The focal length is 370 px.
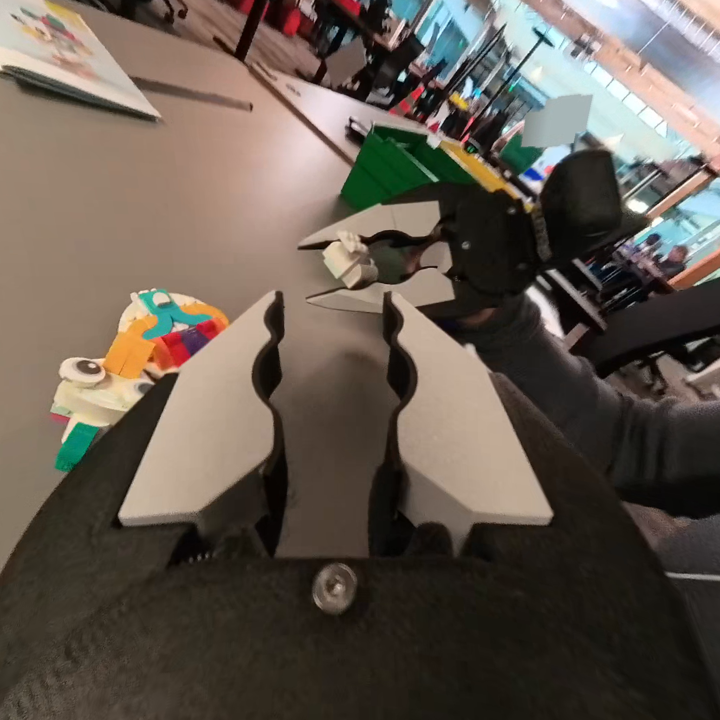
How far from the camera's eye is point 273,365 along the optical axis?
10.1cm

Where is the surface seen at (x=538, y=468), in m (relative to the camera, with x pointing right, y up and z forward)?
(0.033, -0.020, 0.075)

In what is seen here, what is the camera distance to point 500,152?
3.56 meters

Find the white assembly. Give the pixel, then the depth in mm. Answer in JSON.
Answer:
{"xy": [347, 259], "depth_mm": 238}

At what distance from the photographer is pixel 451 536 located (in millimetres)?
68

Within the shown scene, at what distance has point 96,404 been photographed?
14.4 cm

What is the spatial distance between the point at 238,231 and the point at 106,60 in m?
0.25

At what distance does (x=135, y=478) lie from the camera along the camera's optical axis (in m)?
0.07

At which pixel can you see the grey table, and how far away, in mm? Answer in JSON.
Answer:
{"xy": [38, 225], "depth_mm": 205}

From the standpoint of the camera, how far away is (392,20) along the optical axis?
3.69 metres

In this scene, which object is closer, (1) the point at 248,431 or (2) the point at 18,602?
(2) the point at 18,602

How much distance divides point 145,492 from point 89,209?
0.842ft

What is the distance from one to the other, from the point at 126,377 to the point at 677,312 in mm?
1267

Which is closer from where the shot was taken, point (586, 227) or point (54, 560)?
point (54, 560)

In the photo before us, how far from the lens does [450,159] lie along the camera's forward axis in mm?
607

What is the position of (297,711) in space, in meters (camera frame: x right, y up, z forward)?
(-0.007, -0.038, 0.043)

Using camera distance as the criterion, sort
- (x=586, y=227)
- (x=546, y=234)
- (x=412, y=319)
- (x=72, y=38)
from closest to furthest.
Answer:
(x=412, y=319) → (x=586, y=227) → (x=546, y=234) → (x=72, y=38)

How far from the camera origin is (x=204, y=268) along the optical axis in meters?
0.27

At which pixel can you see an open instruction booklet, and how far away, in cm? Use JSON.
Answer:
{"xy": [33, 28], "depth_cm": 28.7}

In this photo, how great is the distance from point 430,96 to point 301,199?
5531mm
